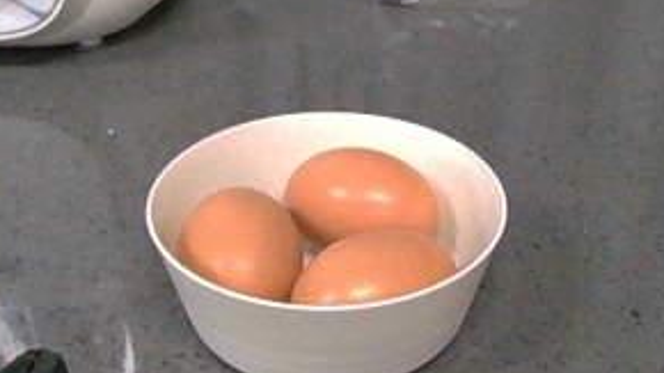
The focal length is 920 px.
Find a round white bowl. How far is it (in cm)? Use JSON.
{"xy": [326, 332], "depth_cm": 26.3}
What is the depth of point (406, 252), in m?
0.284
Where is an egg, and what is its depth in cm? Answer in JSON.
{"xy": [360, 191], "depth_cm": 32.4}
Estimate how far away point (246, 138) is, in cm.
34.1
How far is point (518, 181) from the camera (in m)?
0.405
